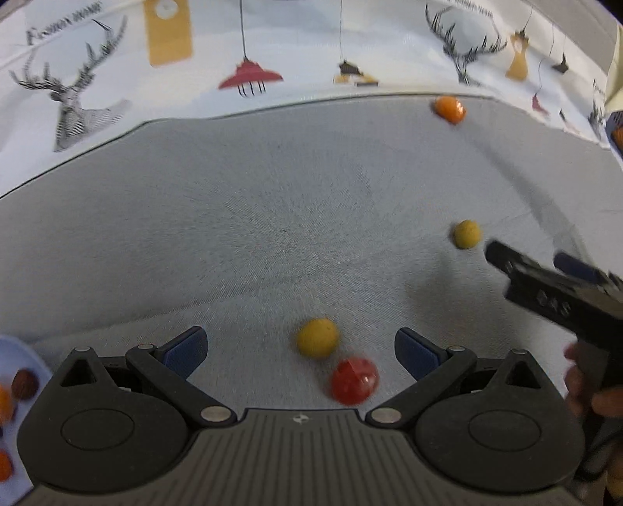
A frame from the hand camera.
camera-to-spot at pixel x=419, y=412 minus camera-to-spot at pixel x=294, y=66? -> about -10.1 in
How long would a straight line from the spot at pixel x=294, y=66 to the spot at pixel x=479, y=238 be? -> about 11.9 in
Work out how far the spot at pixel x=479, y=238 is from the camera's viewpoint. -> about 9.2 in
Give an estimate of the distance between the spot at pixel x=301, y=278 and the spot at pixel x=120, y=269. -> about 5.7 in
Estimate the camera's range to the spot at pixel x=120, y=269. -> about 7.8 in
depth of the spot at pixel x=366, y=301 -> about 8.1 in
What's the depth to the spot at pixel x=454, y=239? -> about 9.3 in
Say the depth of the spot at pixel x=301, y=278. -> about 8.3 in
